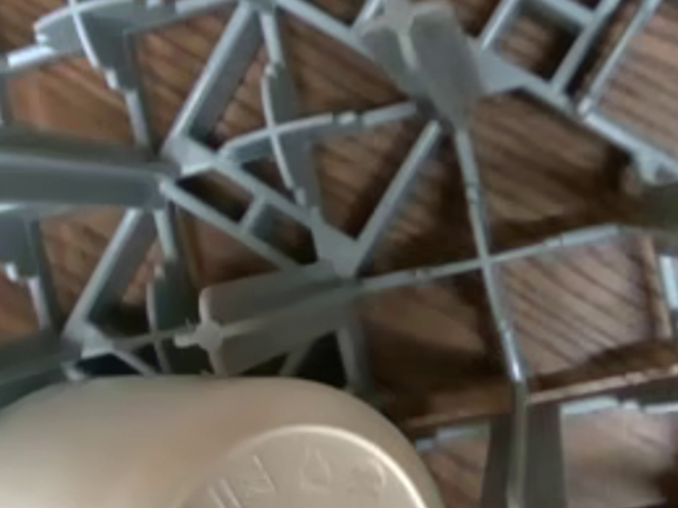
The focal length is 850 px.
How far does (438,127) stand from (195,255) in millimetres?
68

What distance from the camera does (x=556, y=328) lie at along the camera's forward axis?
0.197 meters

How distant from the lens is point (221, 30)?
0.212 metres

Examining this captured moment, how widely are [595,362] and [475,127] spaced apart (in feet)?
0.202

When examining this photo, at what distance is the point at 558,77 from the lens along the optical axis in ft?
0.619

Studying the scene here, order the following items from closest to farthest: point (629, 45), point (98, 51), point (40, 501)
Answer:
point (40, 501)
point (629, 45)
point (98, 51)

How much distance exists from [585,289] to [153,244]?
10.6 centimetres

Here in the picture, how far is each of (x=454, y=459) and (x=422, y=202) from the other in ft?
0.204

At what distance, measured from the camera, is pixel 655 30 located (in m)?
0.189

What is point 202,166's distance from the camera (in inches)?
8.23

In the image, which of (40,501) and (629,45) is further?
(629,45)

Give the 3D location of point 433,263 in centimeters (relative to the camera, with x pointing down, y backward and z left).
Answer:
(0.2, -20.2, -2.3)

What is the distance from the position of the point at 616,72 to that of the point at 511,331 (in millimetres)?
63

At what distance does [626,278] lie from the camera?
0.192 m

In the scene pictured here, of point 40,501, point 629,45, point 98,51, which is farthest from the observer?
point 98,51

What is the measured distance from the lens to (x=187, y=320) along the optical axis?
21.2 centimetres

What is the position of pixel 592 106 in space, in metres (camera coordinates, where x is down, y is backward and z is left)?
(-0.033, -0.188, -0.056)

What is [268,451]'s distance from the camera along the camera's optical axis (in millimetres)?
129

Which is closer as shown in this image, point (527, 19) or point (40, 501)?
point (40, 501)

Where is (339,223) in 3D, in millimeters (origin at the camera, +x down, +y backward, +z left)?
(-7, -207, 0)

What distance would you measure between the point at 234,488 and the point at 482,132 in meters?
0.108

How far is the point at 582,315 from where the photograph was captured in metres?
0.195
